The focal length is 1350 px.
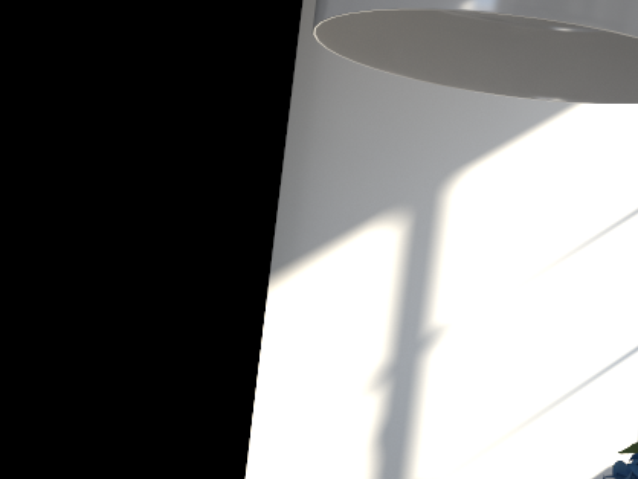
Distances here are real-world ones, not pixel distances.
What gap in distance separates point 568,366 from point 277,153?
1.13 m

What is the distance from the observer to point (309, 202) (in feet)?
12.5

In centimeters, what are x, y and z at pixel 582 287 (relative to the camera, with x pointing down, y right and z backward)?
(14, 79, -403)

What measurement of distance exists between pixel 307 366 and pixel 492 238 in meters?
0.67

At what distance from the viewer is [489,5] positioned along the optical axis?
1.07 m

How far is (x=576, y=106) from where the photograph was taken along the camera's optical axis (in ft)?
13.2

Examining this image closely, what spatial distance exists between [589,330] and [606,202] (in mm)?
390

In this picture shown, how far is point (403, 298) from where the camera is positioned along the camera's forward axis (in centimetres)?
388

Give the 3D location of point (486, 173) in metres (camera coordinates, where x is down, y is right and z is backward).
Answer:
(-0.19, 0.49, -3.96)

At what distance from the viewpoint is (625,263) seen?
13.4 feet

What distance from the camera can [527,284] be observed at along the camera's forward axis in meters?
3.99

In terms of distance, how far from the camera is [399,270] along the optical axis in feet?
12.7

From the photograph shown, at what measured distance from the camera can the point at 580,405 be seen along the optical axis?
159 inches

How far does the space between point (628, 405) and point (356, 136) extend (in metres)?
1.17

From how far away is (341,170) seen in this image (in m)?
3.84

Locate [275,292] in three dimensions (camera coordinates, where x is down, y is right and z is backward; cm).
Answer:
(15, -12, -379)
